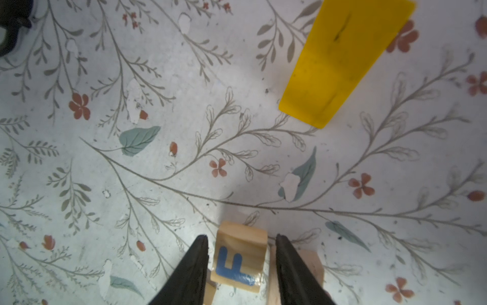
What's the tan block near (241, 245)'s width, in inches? around 1.1 in
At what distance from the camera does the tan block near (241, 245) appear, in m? around 0.098 m
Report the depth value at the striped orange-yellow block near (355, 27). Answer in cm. around 6.5 cm
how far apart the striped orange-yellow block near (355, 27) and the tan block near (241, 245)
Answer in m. around 0.110 m
